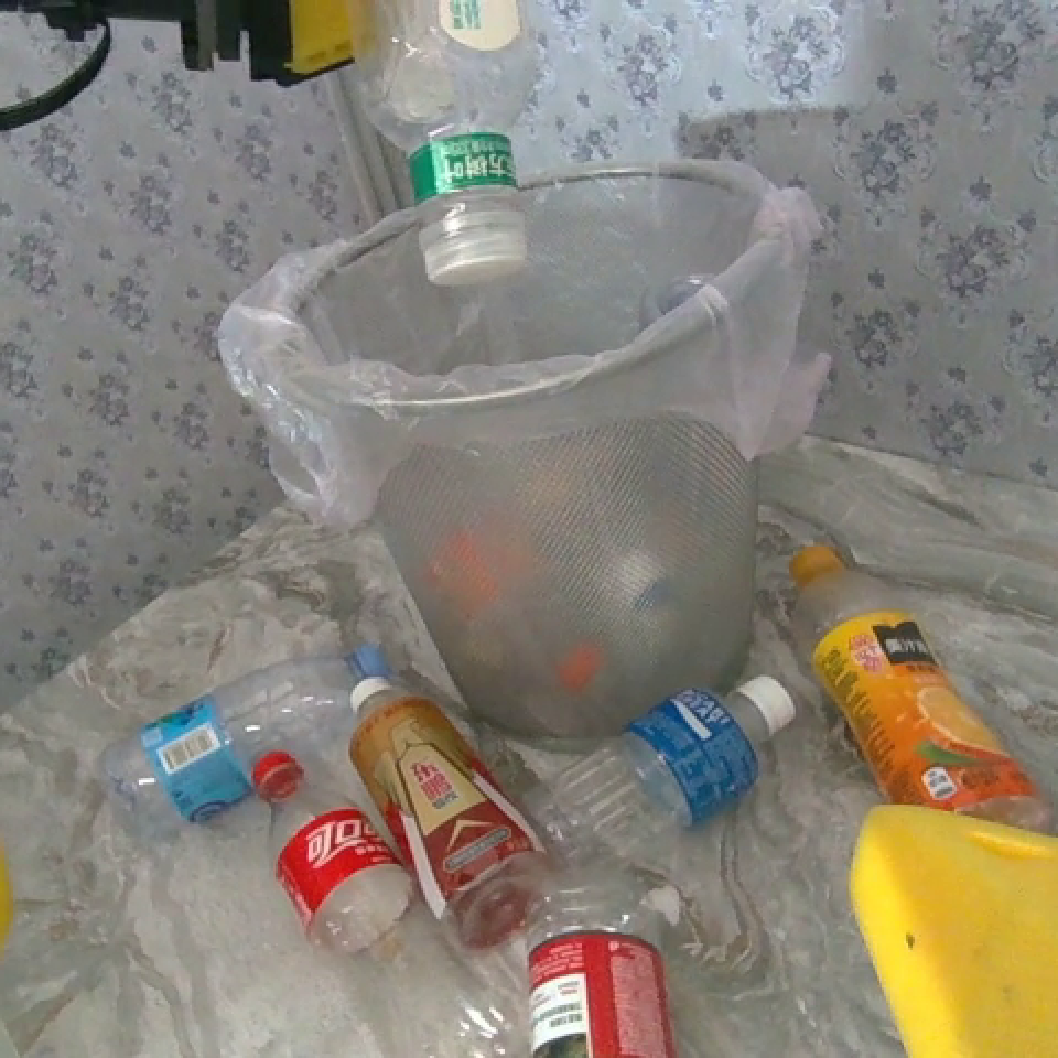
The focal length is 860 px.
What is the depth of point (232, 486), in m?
0.88
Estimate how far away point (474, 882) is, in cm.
42.2
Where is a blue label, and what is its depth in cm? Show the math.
Pixel: (691, 728)
Opposite edges: (666, 702), (733, 800)
Span in the image = √((733 - 666)² + (800 - 702)²) = 119 px
Physical span ≈ 6.0 cm
Depth = focal length · physical span / span in the image = 860 · 6.0 / 119 = 43.4 cm
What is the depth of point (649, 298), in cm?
53.9
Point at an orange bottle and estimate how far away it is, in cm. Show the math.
Pixel: (931, 750)
Opposite edges: (855, 739), (945, 674)
Span in the image = √((945 - 855)² + (739 - 674)²) = 111 px
Physical span ≈ 5.6 cm
Depth = focal length · physical span / span in the image = 860 · 5.6 / 111 = 43.4 cm
